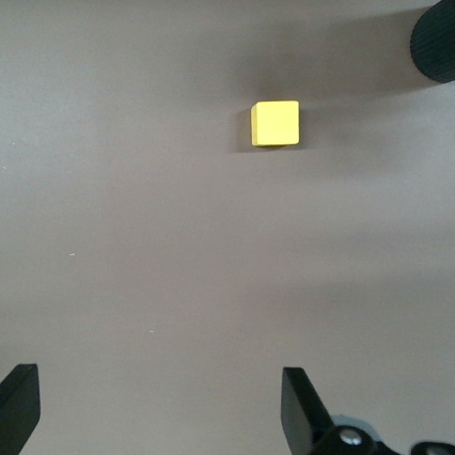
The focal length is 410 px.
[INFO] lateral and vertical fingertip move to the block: 11.1 cm to the right and 14.3 cm up.
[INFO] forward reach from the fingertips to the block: 33.8 cm.
